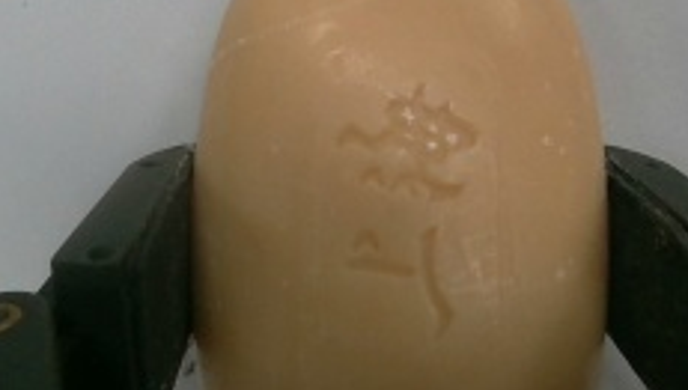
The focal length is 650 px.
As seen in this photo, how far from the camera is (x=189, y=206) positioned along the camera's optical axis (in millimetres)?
84

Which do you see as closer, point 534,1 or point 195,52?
point 534,1

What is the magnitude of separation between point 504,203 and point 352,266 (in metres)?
0.018

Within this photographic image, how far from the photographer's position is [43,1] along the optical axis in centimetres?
10.9

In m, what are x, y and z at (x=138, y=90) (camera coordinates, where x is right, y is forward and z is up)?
(-0.034, 0.108, 0.018)

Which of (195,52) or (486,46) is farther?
(195,52)

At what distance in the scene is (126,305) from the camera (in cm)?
6.5

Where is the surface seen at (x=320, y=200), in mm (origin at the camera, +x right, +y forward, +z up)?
(-3, 73, -1)

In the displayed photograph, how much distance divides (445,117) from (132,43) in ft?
0.202

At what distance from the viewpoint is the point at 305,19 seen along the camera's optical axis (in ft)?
0.251

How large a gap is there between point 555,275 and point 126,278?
47mm

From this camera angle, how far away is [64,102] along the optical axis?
108 millimetres

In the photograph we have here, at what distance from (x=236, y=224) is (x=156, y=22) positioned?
49mm

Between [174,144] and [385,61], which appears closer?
[385,61]

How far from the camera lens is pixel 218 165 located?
0.080m

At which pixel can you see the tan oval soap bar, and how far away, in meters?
(403, 203), 0.071 meters

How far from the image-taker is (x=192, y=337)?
0.087 m

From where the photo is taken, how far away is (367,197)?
0.072 meters
